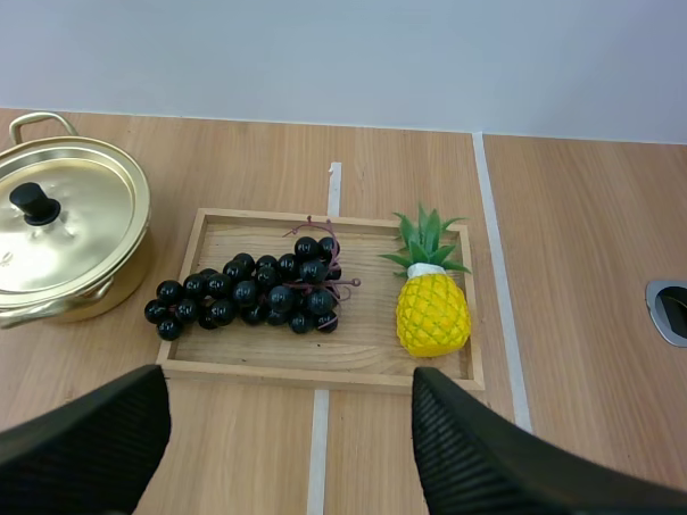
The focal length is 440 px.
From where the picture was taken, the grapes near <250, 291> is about thirty-five centimetres away.
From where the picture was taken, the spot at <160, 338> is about thirty-five centimetres away.
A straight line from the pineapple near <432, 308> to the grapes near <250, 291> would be fourteen centimetres long.
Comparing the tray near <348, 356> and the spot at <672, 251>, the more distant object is the spot at <672, 251>.
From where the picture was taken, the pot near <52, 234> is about thirty-five centimetres away.
